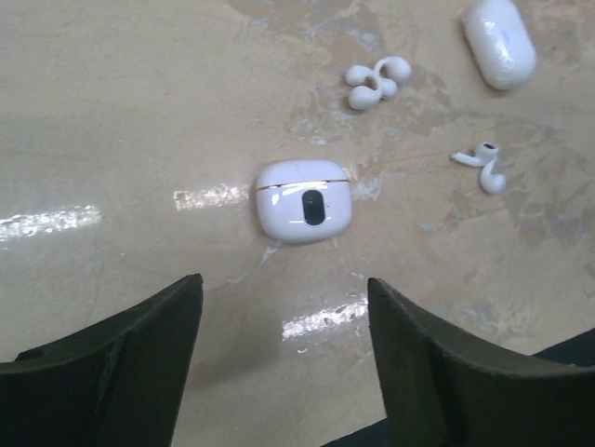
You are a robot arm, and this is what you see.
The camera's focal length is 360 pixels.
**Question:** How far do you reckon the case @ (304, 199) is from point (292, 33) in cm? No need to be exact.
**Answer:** 11

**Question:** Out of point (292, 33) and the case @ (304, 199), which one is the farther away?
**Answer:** point (292, 33)

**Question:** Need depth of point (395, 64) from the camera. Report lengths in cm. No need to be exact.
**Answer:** 23

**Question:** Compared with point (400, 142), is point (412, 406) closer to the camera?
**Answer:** Yes

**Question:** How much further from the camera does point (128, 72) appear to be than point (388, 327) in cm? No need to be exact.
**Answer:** 8

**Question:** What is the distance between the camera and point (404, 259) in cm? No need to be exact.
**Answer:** 23

